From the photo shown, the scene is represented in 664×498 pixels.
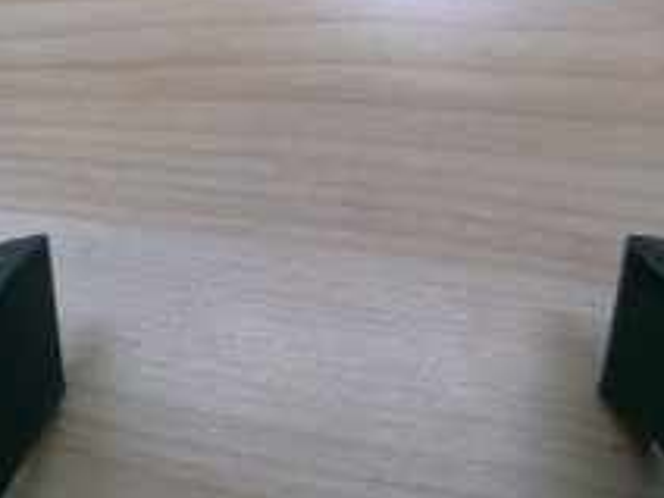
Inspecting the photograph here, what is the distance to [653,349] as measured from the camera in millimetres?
85

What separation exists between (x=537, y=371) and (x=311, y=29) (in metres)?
0.077

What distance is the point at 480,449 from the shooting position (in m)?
0.101

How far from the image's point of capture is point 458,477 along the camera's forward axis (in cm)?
9.9

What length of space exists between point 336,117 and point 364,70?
0.013 m

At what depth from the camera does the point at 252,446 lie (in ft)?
0.323

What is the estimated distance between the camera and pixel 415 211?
0.118 meters

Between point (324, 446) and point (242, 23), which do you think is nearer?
point (324, 446)

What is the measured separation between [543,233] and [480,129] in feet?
0.074

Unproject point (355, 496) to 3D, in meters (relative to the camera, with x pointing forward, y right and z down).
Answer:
(0.096, 0.003, 0.035)

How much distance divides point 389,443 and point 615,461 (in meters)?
0.032

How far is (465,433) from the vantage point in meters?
0.102

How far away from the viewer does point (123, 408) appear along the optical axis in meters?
0.099

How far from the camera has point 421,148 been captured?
0.124 meters

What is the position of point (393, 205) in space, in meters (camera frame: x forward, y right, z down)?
(0.118, 0.010, -0.008)

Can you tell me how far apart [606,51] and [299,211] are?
7.1 cm

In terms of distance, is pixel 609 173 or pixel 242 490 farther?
pixel 609 173

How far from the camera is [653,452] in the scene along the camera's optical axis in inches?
4.03

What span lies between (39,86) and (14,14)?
0.068 ft

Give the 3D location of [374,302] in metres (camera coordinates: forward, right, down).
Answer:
(0.110, 0.007, 0.008)
